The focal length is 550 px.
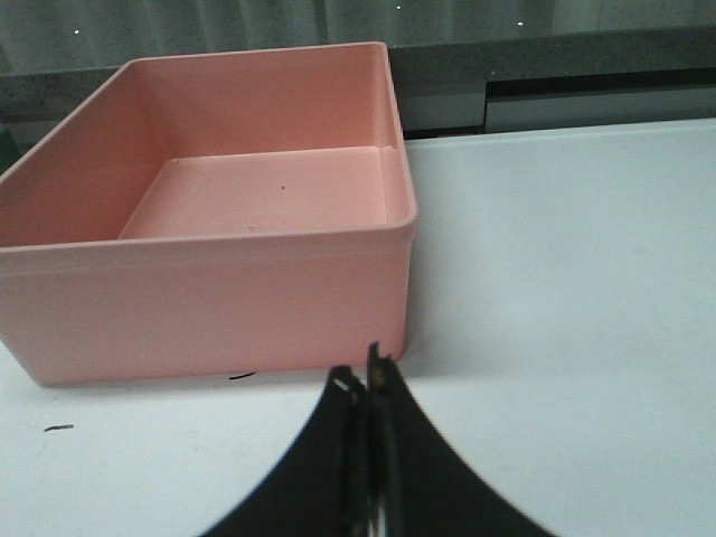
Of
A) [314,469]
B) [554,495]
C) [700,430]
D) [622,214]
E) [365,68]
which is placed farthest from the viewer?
[365,68]

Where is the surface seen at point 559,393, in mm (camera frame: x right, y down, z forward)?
(111, 74, 298)

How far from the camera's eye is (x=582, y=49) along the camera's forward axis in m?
0.519

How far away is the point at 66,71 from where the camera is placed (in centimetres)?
53.4

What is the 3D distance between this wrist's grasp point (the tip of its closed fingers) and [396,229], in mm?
148

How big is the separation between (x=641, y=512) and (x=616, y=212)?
26.0cm

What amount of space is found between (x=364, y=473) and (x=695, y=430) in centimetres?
25.3

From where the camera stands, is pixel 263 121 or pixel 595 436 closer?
pixel 595 436

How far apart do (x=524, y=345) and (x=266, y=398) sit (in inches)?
6.06

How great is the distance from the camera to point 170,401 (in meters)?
0.311

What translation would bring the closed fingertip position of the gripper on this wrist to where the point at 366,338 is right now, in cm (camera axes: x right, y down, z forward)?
(0.4, 1.4, 18.6)

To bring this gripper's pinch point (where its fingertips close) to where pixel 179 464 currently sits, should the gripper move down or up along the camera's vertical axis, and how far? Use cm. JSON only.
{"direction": "down", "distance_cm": 7.3}

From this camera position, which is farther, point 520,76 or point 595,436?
point 520,76

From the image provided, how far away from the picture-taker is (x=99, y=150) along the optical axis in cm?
43.6

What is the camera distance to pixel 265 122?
54.9 centimetres

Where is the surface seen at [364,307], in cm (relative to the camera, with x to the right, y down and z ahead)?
(0.5, 2.7, 28.8)

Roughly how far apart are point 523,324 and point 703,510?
5.17 inches

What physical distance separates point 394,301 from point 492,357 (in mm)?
78

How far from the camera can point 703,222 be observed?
42.0 centimetres

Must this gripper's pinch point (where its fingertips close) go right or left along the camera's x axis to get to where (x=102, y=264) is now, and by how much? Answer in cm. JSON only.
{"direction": "left", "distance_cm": 12.5}

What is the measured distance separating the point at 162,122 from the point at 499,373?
16.07 inches

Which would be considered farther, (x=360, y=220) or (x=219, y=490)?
(x=360, y=220)

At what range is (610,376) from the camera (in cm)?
30.6

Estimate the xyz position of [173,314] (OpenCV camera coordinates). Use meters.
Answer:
(-0.094, 0.031, 0.289)

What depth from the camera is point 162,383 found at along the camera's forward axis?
32.2 centimetres

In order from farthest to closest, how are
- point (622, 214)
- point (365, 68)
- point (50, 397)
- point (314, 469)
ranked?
point (365, 68) > point (622, 214) > point (50, 397) > point (314, 469)

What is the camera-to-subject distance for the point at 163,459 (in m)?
0.281
